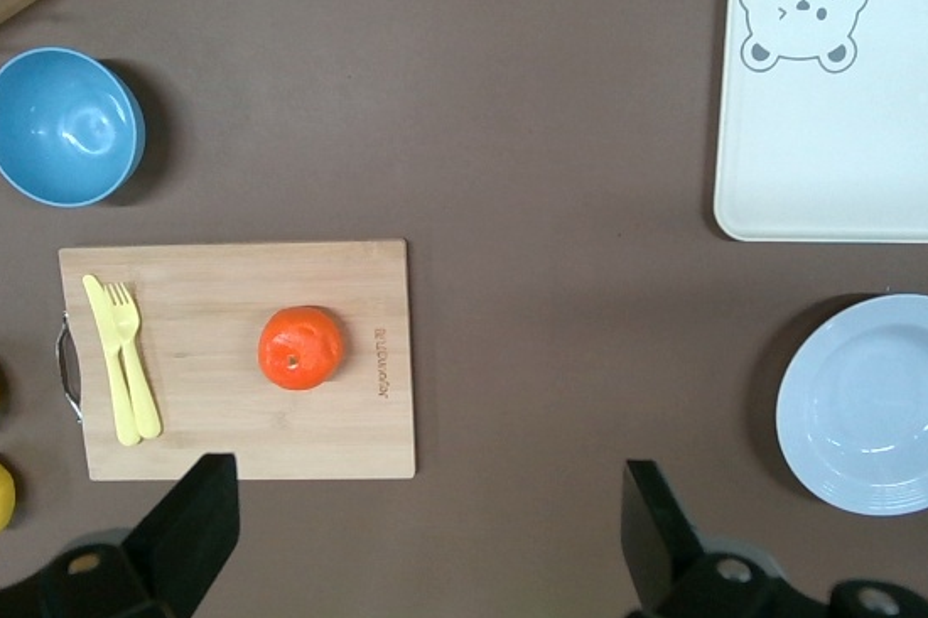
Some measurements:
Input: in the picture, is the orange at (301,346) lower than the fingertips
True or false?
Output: False.
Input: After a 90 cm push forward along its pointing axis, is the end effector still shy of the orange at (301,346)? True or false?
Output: False.
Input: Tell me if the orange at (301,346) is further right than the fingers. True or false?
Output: False.
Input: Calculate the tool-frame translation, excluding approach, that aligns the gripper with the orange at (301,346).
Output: 14.0 cm to the left / 5.9 cm down.
